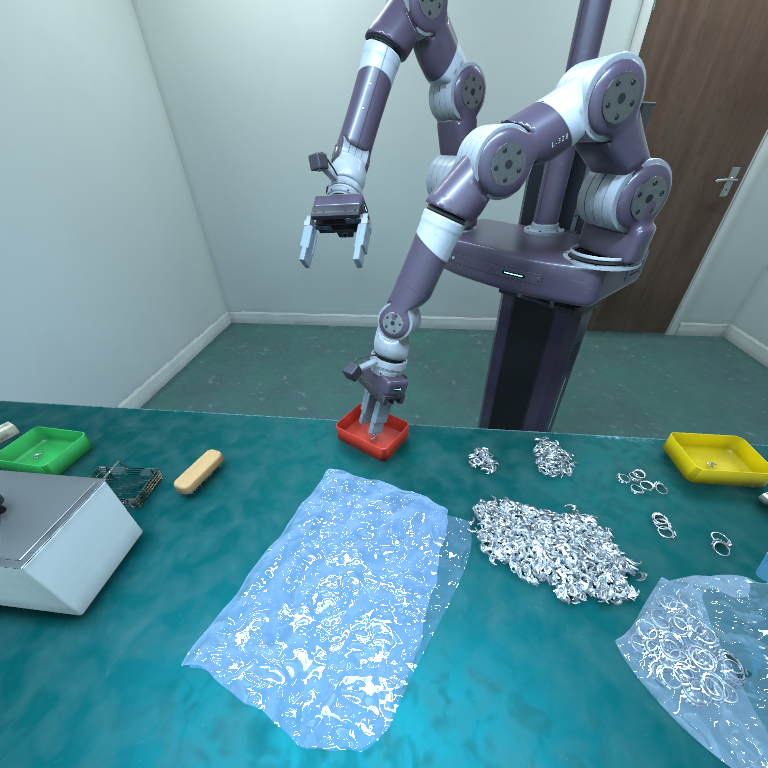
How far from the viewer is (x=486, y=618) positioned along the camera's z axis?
0.46 meters

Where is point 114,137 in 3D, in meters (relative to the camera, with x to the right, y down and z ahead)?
(-1.422, -1.301, 1.826)

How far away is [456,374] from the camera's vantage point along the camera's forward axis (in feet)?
7.42

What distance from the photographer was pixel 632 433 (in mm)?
1784

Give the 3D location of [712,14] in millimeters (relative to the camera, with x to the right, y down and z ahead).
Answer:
(1599, -1798, 1684)

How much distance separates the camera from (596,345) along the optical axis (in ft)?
8.27

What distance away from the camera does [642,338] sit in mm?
2586

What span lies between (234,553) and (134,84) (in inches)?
104.39

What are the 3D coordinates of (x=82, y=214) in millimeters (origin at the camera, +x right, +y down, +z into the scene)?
(-1460, -821, 1676)

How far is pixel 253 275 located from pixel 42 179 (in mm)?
1312

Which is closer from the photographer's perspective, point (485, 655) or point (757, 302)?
point (485, 655)

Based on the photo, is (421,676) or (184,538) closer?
(421,676)

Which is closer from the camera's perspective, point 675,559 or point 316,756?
point 316,756

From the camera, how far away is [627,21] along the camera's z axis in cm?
172.7

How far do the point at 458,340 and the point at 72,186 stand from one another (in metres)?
2.34

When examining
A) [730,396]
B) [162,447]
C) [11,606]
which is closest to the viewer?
[11,606]

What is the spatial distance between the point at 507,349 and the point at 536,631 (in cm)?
79.4

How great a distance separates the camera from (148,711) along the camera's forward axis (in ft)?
1.30

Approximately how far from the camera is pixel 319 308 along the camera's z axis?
283.1 cm

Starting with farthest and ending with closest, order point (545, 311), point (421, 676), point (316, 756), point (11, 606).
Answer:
point (545, 311) → point (11, 606) → point (421, 676) → point (316, 756)

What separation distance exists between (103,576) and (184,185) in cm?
265.7

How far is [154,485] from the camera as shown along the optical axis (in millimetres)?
640

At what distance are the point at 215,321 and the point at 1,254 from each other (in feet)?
4.67
